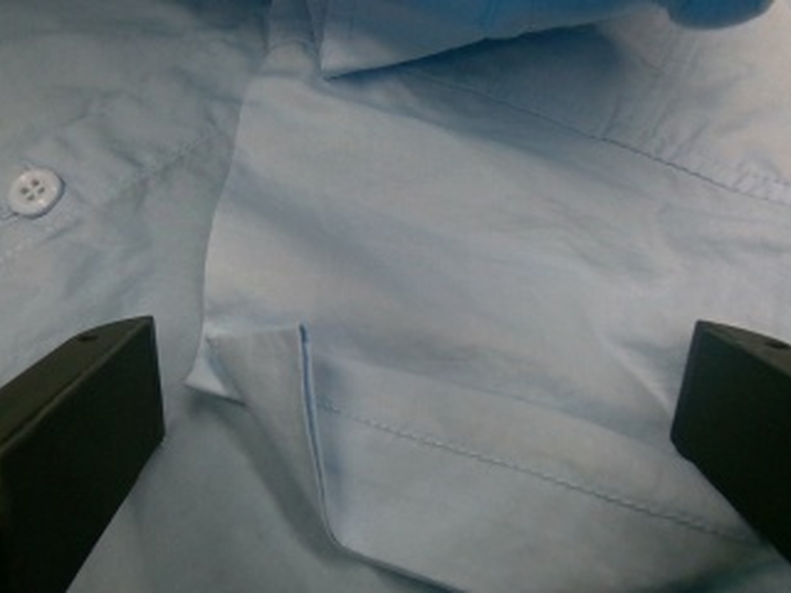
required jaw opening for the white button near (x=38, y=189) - 1.0cm
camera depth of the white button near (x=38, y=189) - 10.4cm
